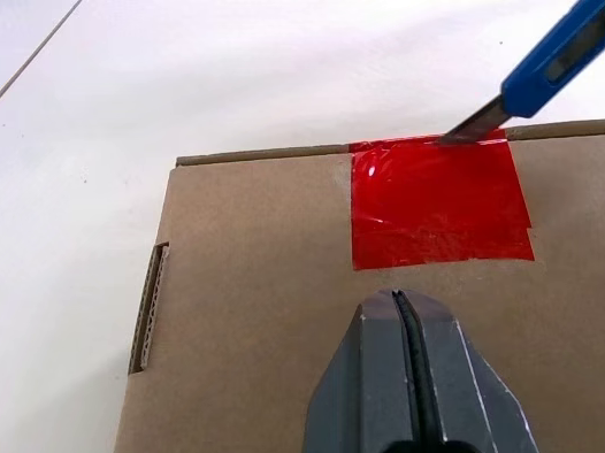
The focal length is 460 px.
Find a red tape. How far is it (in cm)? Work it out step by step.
Position in the image: (431, 201)
Edges: (352, 204), (521, 195)
Span in pixels = sqrt((521 - 352)**2 + (204 - 195)**2) = 169 px
True span ~ 4.8 cm
Distance = focal length * true span / span in pixels = 460 * 4.8 / 169 = 13.1 cm
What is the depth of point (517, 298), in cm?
11.2
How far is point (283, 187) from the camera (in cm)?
13.6
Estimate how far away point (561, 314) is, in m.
0.109
